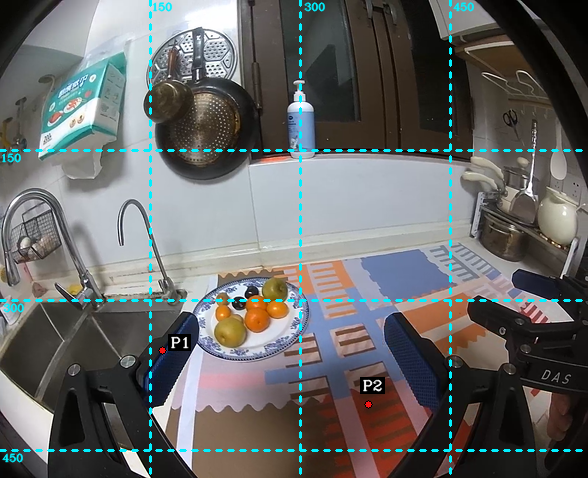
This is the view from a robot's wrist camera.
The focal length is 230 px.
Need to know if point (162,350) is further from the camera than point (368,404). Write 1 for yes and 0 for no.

0

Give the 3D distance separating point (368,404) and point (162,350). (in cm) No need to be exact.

27 centimeters

